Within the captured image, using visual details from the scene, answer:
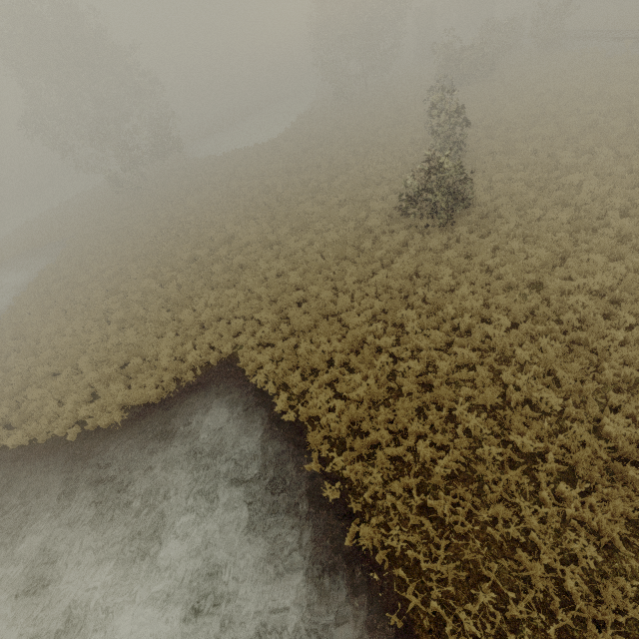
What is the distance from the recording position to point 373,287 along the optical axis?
485 inches

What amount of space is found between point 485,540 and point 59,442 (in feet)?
45.7

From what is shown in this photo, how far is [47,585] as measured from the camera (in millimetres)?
8289

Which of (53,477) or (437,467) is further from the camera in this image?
(53,477)

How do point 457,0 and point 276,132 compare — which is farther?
point 457,0

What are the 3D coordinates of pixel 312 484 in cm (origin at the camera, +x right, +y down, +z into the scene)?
(-19, 417, 807)

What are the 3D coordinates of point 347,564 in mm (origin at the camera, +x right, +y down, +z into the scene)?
(595, 5125, 6680)

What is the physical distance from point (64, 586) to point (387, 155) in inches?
1029

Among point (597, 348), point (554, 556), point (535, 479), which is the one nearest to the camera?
point (554, 556)

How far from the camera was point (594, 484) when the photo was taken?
21.0ft

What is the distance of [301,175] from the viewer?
25.2m

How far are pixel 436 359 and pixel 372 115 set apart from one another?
1288 inches

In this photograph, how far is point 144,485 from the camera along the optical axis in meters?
9.53

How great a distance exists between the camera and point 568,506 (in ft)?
20.5

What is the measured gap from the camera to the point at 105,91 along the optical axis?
34.4 metres

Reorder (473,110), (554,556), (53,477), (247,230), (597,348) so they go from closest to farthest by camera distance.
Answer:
1. (554,556)
2. (597,348)
3. (53,477)
4. (247,230)
5. (473,110)

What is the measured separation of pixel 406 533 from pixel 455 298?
263 inches

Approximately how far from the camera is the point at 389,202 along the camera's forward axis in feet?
57.1

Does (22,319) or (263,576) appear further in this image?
(22,319)
